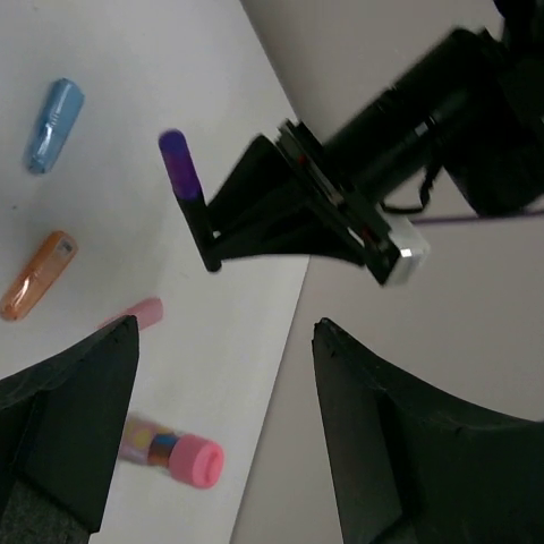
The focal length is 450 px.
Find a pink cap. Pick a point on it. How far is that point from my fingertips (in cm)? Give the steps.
Where the fingertips would meet: at (223, 326), depth ≈ 14.9 cm
Pink cap: at (197, 458), depth ≈ 38.6 cm
Ahead = object depth - fingertip depth = 38.6 - 14.9 = 23.7 cm
Right of the fingertips ≈ -3.2 cm
Down from the fingertips ≈ 14.6 cm
Distance = √(ahead² + right² + down²) = √(23.7² + (-3.2)² + 14.6²) = 28.0 cm
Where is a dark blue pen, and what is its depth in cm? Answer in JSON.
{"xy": [171, 142], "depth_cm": 24.2}
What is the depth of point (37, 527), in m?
0.081
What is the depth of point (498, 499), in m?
0.046
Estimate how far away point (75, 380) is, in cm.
9.4
